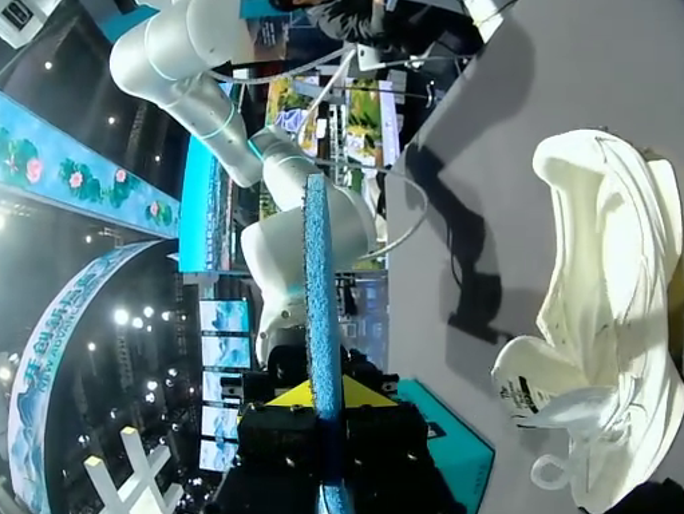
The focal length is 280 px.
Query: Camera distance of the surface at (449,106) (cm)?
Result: roughly 45.8 centimetres
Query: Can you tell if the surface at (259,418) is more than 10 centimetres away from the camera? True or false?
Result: false
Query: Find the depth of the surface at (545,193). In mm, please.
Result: roughly 251 millimetres
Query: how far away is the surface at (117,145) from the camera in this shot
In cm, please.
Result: roughly 348.3 centimetres
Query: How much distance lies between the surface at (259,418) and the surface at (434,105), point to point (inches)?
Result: roughly 98.2 inches
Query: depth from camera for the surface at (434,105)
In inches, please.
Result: roughly 80.1 inches
